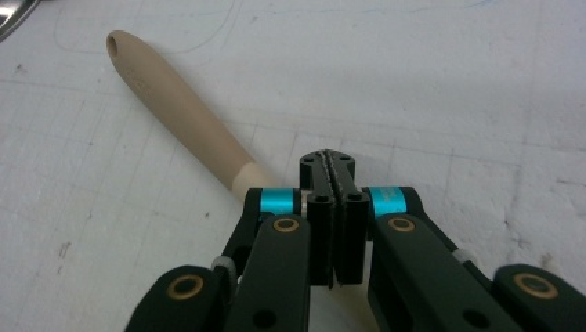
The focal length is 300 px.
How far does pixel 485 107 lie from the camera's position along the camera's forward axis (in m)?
0.104

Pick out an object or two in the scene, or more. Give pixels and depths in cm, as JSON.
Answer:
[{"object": "wooden spatula", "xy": [178, 104], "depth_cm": 13.0}]

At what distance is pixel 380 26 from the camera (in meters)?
0.125

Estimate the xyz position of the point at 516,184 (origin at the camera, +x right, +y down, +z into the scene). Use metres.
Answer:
(0.071, 0.006, 0.095)

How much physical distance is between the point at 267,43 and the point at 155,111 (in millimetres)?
61

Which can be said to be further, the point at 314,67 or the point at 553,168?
the point at 314,67

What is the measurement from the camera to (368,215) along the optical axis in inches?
2.92

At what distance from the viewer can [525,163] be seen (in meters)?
0.095

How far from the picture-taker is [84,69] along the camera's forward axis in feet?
0.599

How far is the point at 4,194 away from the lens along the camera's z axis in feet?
0.579

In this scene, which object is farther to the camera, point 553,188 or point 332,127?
point 332,127

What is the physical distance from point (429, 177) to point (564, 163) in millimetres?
39

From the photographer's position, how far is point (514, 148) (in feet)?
0.320

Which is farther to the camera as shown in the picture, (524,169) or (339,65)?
(339,65)

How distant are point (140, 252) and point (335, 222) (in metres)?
0.102

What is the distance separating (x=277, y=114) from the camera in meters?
0.130

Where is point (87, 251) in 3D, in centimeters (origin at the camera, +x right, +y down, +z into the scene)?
(-10.0, 4.2, 14.5)

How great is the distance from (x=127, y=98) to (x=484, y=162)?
0.559ft
